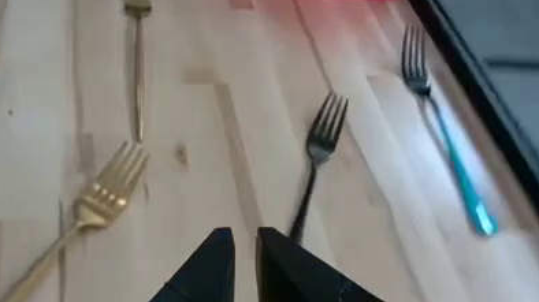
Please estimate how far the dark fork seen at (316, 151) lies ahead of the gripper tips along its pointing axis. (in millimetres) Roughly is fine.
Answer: 230 mm
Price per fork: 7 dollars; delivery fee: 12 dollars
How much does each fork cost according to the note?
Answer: Each fork costs 7 dollars.
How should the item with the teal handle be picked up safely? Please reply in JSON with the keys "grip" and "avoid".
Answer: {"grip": "hold it by the teal handle", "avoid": "pressing on the pointed tines"}
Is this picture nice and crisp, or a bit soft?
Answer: It's a bit soft, with blurry edges on many of the things in view.
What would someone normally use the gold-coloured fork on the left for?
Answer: It's normally used for picking up and eating food.
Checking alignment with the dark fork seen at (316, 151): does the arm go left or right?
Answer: right
